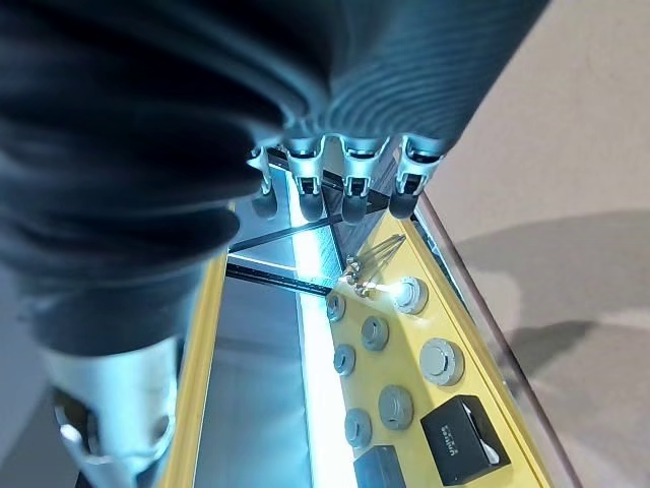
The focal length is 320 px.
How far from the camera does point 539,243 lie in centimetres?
19.4

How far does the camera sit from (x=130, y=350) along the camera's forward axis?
6.2cm

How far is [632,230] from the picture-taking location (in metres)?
0.154

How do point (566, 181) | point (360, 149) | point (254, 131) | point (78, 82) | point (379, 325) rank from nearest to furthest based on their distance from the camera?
point (78, 82), point (254, 131), point (360, 149), point (566, 181), point (379, 325)

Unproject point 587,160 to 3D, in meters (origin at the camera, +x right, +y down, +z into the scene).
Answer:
(0.157, -0.056, 0.179)

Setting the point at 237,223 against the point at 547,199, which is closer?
the point at 237,223

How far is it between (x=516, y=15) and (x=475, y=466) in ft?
1.922

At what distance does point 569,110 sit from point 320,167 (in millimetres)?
168

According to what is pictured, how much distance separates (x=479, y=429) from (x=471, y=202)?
422 millimetres

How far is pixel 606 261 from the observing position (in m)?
0.161

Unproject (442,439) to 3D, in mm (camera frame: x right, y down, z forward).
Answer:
(224, 302, 539)

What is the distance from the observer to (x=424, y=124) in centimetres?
9.4

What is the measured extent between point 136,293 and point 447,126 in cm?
9.3

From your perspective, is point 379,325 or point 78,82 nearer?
point 78,82

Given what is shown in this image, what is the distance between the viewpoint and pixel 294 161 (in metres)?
0.140

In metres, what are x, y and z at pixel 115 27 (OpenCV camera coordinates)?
(-0.027, -0.033, 0.045)

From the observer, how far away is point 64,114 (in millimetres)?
46

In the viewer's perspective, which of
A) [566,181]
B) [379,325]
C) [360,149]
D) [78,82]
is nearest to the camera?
[78,82]

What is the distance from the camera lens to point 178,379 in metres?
0.080

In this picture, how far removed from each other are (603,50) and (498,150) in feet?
0.248

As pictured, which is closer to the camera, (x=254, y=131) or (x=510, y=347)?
(x=254, y=131)

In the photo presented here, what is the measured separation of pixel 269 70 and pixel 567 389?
20.2 cm

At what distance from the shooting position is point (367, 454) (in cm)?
67.5
